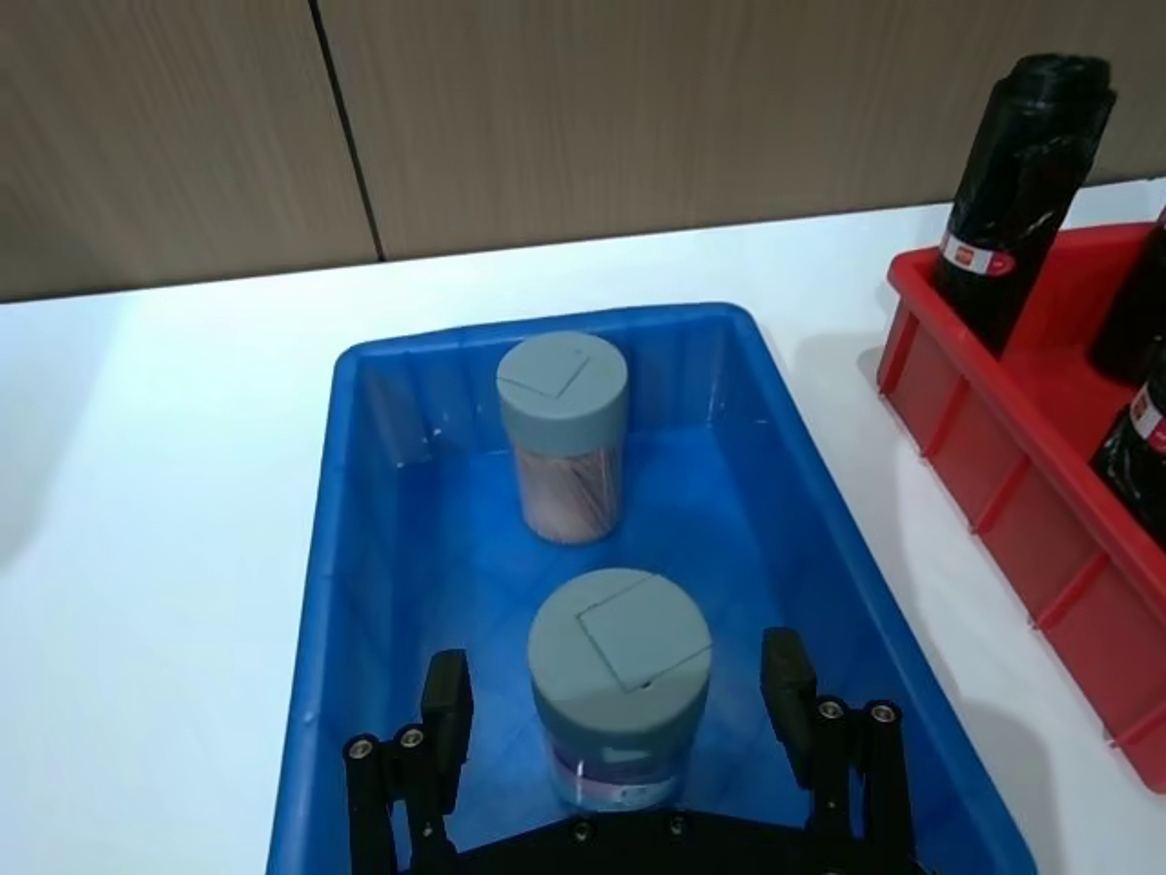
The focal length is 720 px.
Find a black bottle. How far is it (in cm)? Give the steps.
Location: (1046, 113)
Opposite edges: (963, 176), (1067, 212)
Apparent size = sqrt((1067 - 963)^2 + (212 - 176)^2) = 110 px
Physical size: about 4.1 cm
Distance = focal length * physical size / apparent size = 720 * 4.1 / 110 = 26.8 cm
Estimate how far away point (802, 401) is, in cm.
38.1
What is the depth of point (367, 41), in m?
0.39
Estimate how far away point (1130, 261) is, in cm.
35.9
